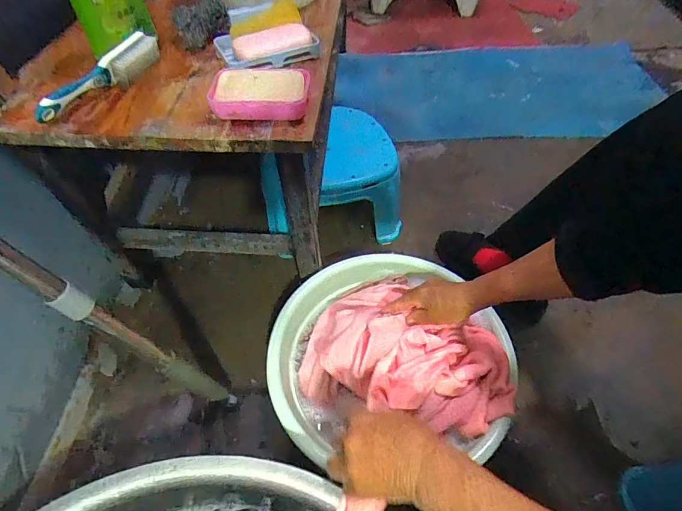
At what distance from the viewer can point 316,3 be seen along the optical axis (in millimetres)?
623

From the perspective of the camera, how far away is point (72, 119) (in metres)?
0.436

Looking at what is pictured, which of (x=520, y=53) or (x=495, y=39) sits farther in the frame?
(x=495, y=39)

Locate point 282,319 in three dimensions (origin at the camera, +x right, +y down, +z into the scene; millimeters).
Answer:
(-95, 104, 629)

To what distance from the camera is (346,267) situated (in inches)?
27.35

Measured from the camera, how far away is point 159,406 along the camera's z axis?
66.8cm

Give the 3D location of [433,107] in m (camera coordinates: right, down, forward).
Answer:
(0.286, -0.458, 1.201)

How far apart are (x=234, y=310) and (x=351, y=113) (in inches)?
19.85

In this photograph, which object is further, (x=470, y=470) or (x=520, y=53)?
(x=520, y=53)

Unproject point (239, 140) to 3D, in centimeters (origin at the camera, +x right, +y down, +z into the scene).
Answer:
(-10.9, -12.4, 41.8)

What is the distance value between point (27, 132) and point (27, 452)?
481 mm

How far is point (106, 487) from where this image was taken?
42.4cm

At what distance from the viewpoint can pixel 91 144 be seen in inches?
17.03

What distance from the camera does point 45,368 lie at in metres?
0.631

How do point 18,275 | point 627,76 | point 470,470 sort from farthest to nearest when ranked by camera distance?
point 627,76, point 18,275, point 470,470

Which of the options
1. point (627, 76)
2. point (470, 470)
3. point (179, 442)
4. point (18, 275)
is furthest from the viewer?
point (627, 76)

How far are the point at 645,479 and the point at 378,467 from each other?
17.59 inches

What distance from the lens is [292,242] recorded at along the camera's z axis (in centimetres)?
68.1

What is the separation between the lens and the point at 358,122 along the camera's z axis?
33.53 inches

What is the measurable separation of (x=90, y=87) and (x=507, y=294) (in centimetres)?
55.1

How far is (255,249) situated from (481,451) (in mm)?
463

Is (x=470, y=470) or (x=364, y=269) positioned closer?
(x=470, y=470)

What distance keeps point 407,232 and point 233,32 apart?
67.7 cm
